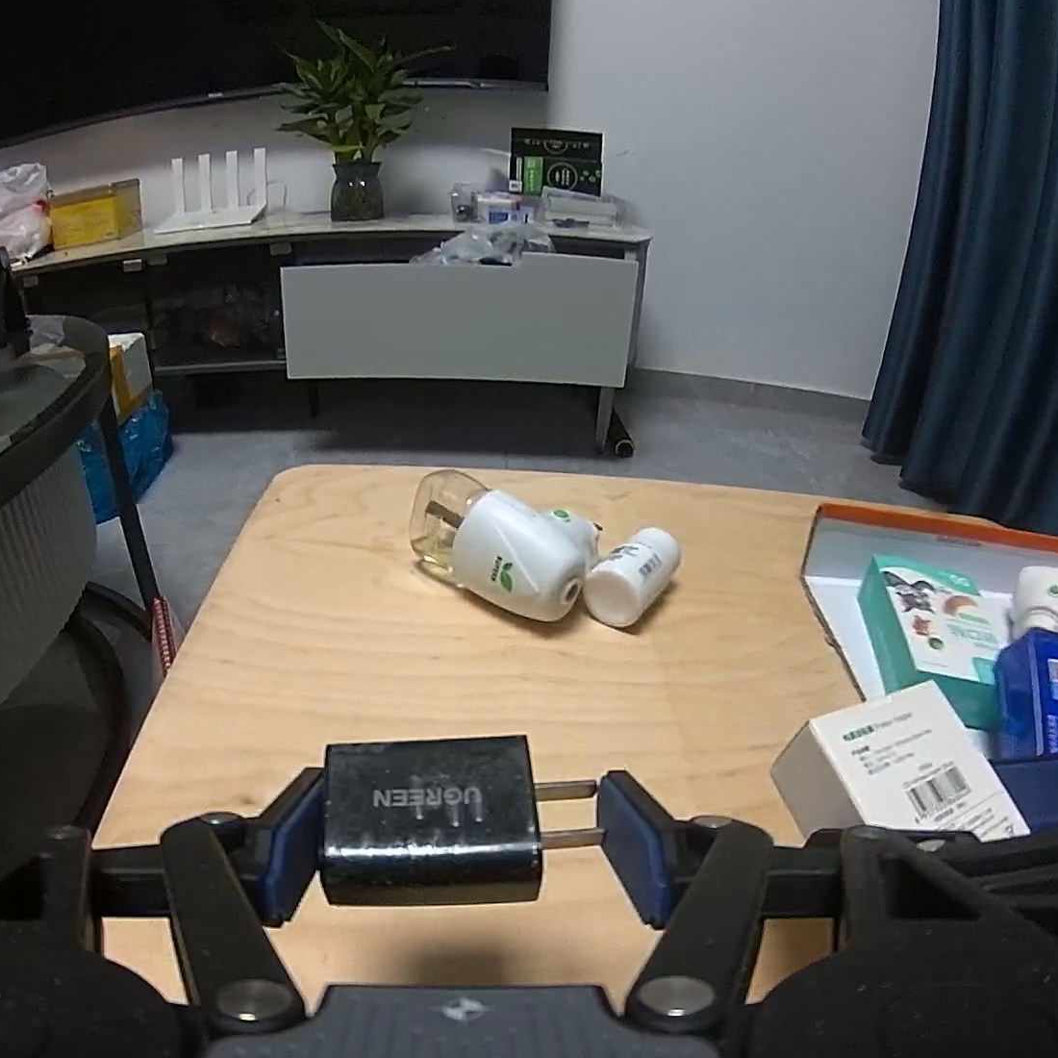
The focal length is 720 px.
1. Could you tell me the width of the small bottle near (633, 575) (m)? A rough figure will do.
I'd estimate 0.03 meters.
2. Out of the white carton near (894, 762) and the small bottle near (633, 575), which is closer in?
I'd say the white carton.
